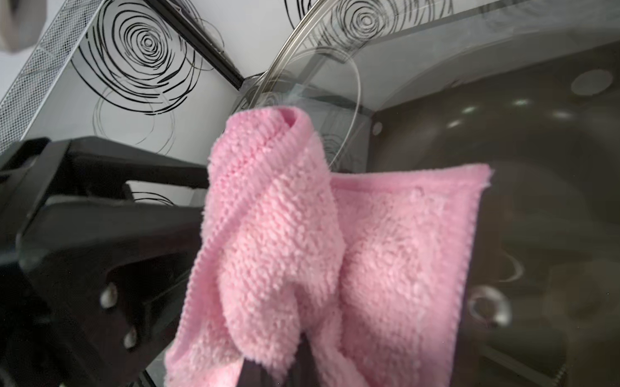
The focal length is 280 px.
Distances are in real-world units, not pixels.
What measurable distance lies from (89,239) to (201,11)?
0.79 m

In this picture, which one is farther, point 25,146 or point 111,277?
point 25,146

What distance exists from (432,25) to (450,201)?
0.51 metres

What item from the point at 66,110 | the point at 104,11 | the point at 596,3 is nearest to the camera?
the point at 596,3

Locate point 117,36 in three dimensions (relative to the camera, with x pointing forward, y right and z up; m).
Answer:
(0.600, -0.449, 0.341)

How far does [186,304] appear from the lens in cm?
8.0

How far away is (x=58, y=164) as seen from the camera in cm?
9.1

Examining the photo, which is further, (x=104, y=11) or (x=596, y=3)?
(x=104, y=11)

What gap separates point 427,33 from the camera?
1.583ft

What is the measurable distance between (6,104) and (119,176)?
1.923 ft

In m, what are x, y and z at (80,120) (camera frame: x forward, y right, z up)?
(0.561, -0.507, 0.151)

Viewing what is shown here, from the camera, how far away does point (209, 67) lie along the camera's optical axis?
2.567 ft

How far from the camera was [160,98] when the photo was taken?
68.7 centimetres

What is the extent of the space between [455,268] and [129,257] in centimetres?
9.3

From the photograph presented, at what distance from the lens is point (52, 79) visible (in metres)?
0.48

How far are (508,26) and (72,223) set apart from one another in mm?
519

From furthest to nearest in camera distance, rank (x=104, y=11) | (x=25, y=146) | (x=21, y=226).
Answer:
(x=104, y=11)
(x=25, y=146)
(x=21, y=226)

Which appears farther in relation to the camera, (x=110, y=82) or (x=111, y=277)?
(x=110, y=82)

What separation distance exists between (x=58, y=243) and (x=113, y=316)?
0.099 ft

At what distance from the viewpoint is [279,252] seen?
7.5 cm

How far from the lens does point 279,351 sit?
0.235 ft

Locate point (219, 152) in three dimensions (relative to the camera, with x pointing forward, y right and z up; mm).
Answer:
(85, -29, 12)

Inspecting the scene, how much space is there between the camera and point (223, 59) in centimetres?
79.3
